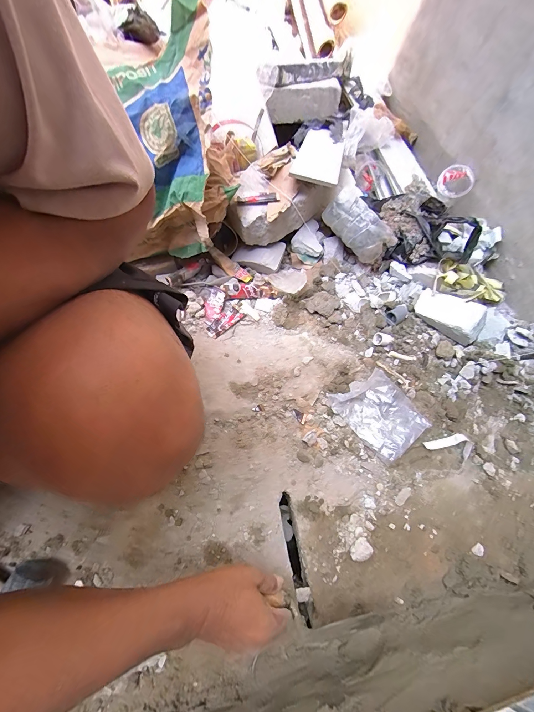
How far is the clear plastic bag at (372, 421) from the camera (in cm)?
55.2
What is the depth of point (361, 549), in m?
0.469
